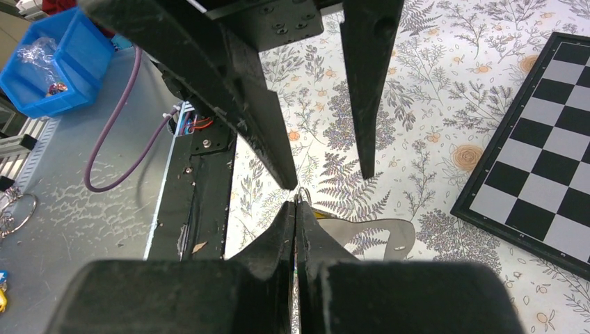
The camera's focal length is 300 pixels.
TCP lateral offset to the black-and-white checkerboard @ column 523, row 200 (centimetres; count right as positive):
24.6
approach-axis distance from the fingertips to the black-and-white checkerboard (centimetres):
10.1
